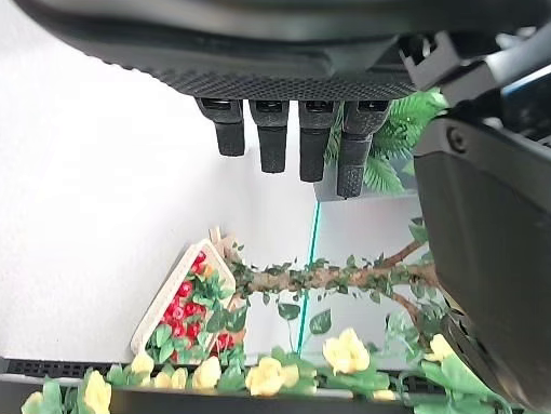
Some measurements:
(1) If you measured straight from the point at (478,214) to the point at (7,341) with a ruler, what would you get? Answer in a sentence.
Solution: Measured point to point, the point at (478,214) and the point at (7,341) are 36.1 inches apart.
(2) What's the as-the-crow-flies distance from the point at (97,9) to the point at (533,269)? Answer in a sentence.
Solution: The segment joining the point at (97,9) and the point at (533,269) has a length of 3.5 inches.
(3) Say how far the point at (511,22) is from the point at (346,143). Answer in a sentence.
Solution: The point at (346,143) lies at a distance from the point at (511,22) of about 4.2 inches.
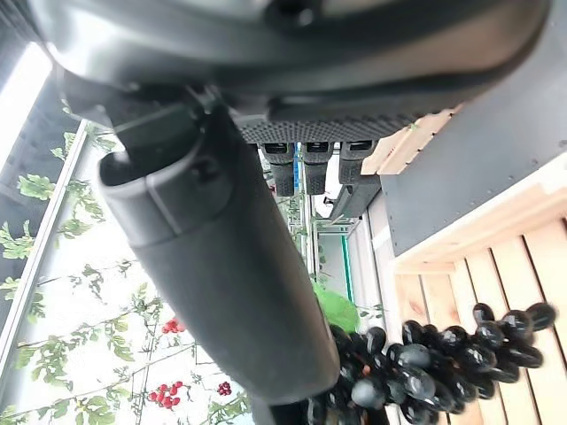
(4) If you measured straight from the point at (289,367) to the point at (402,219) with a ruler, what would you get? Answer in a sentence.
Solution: Measured point to point, the point at (289,367) and the point at (402,219) are 30.5 inches apart.
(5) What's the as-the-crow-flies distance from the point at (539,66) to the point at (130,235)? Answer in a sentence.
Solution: The segment joining the point at (539,66) and the point at (130,235) has a length of 22.5 inches.
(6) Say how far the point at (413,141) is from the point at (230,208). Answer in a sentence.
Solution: The point at (230,208) lies at a distance from the point at (413,141) of about 26.4 inches.
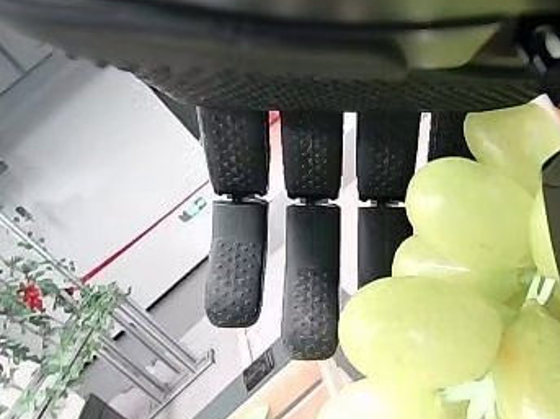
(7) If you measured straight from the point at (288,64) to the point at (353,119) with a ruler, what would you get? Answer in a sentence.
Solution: Measured point to point, the point at (288,64) and the point at (353,119) are 2.7 inches apart.
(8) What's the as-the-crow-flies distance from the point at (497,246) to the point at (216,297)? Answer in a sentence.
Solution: The segment joining the point at (497,246) and the point at (216,297) has a length of 2.9 inches.
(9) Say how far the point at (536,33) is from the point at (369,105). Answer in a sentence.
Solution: The point at (369,105) lies at a distance from the point at (536,33) of about 1.2 inches.
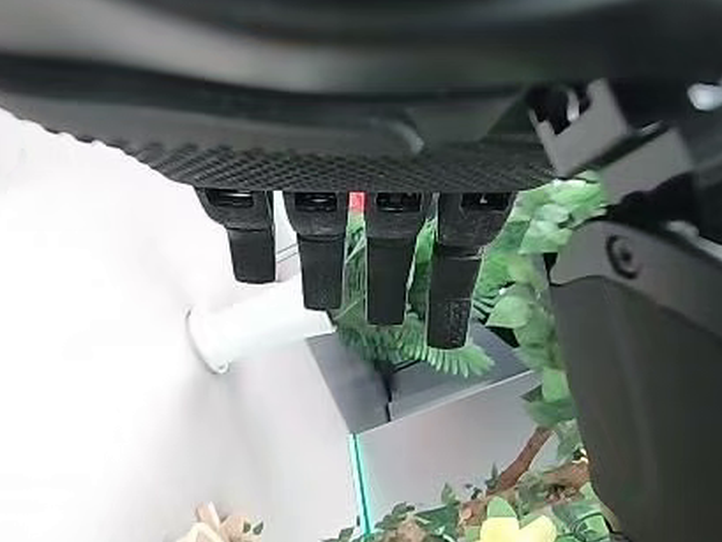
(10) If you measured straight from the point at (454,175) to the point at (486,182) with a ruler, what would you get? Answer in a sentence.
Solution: Measured point to point, the point at (454,175) and the point at (486,182) are 0.2 inches apart.
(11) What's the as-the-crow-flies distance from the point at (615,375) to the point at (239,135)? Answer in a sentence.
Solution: The segment joining the point at (615,375) and the point at (239,135) has a length of 2.4 inches.
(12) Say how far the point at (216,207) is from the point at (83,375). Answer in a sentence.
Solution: The point at (83,375) lies at a distance from the point at (216,207) of about 47.0 inches.
